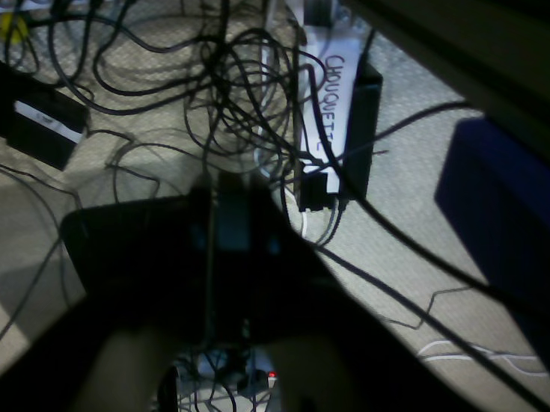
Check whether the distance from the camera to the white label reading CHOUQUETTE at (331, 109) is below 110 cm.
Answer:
yep
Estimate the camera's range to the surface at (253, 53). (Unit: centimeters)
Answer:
Maybe 58.7 cm.
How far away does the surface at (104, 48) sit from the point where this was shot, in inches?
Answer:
Estimated at 22.9 in.
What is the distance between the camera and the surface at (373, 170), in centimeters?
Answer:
About 76.8 cm.
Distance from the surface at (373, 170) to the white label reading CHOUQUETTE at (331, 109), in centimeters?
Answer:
Close to 20.7 cm.
